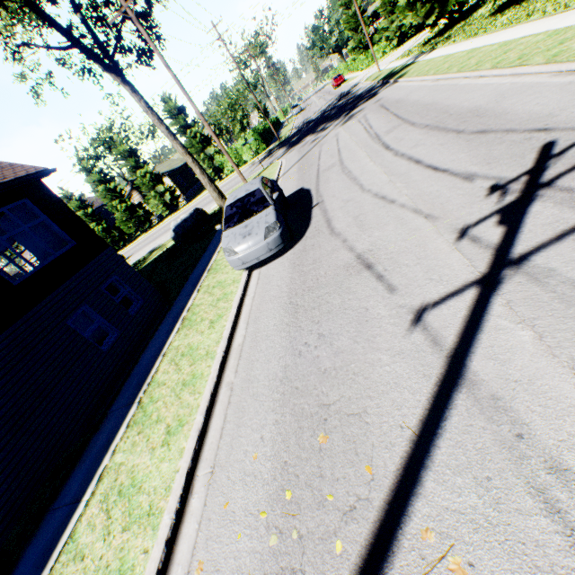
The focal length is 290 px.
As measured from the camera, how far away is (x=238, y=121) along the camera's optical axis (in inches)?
1847

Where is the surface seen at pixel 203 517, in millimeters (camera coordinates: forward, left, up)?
(3361, 982, -2684)

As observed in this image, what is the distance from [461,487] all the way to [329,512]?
46.5 inches

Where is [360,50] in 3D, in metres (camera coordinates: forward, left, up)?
(44.22, -11.26, 36.41)

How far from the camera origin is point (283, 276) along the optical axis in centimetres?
689

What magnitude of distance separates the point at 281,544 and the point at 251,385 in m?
2.14

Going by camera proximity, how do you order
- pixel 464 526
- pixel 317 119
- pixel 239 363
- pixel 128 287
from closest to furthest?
pixel 464 526
pixel 239 363
pixel 128 287
pixel 317 119

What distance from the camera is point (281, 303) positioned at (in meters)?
6.00

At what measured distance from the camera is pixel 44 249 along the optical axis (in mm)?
12555

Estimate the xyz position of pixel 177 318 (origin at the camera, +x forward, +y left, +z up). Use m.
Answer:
(8.41, 3.22, -0.91)

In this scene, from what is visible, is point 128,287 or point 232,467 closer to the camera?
point 232,467

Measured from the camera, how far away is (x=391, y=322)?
3.95 m

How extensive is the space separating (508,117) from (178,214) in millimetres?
34258

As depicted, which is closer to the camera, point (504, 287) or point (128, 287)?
point (504, 287)

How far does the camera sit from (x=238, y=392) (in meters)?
4.66

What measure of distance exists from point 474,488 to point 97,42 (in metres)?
23.3

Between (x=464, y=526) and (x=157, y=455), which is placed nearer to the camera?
(x=464, y=526)

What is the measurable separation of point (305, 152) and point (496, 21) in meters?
12.0

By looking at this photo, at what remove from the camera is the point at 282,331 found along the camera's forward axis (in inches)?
205

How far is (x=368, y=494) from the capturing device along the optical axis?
2605 mm

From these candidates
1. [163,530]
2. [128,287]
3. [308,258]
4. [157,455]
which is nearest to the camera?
[163,530]

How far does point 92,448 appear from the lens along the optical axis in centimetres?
562

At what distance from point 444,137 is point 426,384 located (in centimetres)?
746
